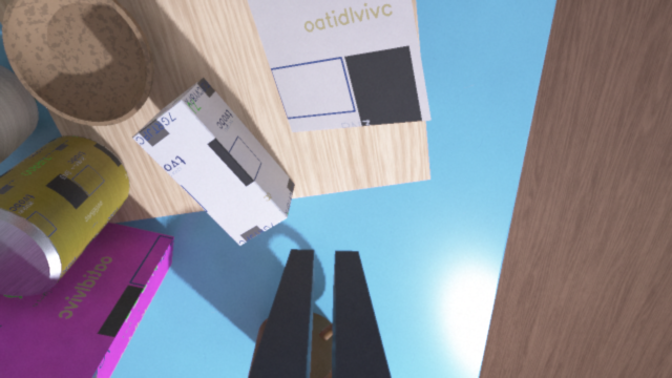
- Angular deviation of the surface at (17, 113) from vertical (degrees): 7°
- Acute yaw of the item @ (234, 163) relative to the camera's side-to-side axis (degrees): 55°
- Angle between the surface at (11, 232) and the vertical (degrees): 90°
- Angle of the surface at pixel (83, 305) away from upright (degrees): 0°
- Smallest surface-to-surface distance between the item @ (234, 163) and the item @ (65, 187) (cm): 5.6 cm
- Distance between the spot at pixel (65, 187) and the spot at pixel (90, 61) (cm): 9.3 cm
